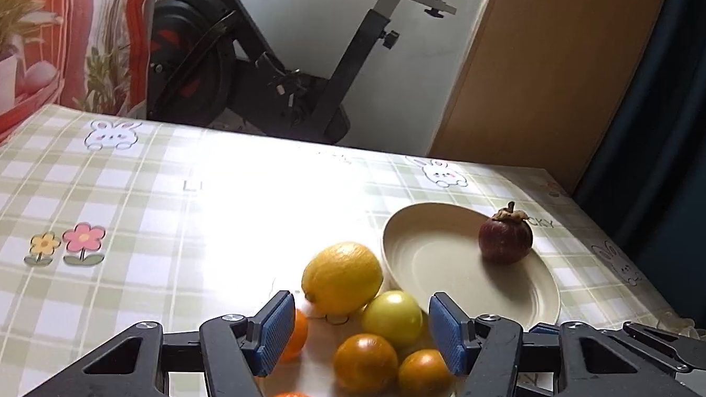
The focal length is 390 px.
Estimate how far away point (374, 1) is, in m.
1.200
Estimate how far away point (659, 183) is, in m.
0.544
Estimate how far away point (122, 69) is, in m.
0.885
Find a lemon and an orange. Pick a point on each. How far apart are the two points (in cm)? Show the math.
Lemon: pixel (343, 278), depth ≈ 28.1 cm
Orange: pixel (367, 358), depth ≈ 24.0 cm
Difference across the image ≈ 4.9 cm
Depth difference = 28.1 − 24.0 = 4.1 cm
Distance = √(difference across the image² + depth difference²) = √(4.9² + 4.1²) = 6.4 cm
